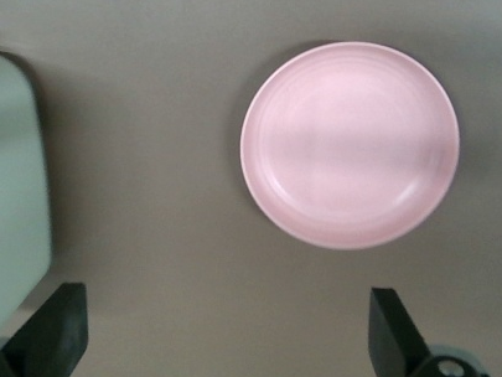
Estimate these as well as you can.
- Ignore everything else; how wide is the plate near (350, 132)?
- 20 cm
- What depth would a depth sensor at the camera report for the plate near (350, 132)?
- 46 cm
